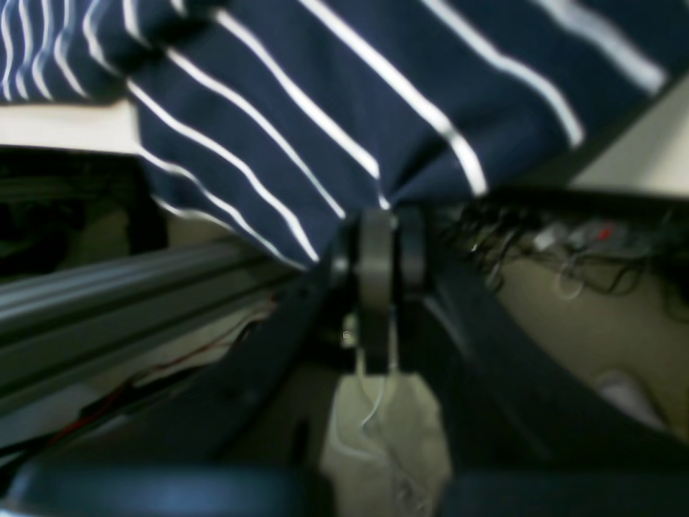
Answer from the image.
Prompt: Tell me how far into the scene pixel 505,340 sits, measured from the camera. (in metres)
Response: 0.07 m

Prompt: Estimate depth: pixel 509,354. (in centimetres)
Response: 6 cm

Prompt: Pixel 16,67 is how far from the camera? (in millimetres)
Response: 275 mm

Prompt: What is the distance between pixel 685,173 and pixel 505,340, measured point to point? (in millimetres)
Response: 111 mm

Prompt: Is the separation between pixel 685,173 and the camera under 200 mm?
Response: yes

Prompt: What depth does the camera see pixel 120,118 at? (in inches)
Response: 10 in

